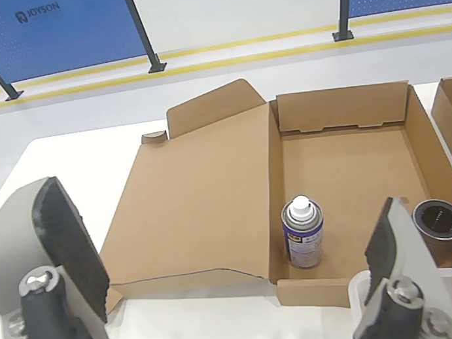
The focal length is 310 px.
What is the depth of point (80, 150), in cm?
65.9
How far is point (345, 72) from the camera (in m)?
1.952
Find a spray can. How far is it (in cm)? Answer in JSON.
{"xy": [301, 217], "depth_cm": 32.1}
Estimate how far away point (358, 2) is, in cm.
214.9
